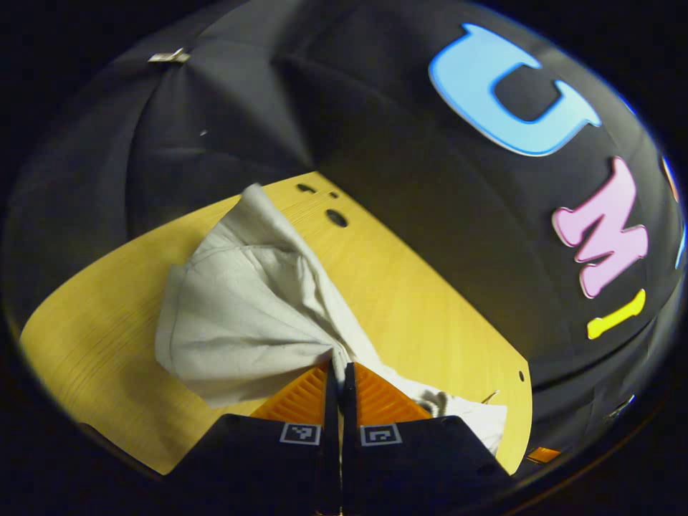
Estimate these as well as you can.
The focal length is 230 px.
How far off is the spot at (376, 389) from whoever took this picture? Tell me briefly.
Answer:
It's about 3.7 inches away.
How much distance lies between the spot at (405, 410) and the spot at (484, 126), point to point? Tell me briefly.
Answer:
17.3 inches
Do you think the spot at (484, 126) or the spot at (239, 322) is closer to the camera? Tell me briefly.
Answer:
The spot at (239, 322) is closer to the camera.
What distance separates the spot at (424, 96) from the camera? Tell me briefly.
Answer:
Close to 11.4 inches.
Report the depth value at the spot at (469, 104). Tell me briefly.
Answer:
It's 10.1 inches away.
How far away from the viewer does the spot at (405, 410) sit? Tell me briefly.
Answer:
Roughly 2.9 inches from the viewpoint.
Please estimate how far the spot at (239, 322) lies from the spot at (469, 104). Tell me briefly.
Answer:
It's about 17.9 inches.
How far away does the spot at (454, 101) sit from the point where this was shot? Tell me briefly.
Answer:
10.5 inches.
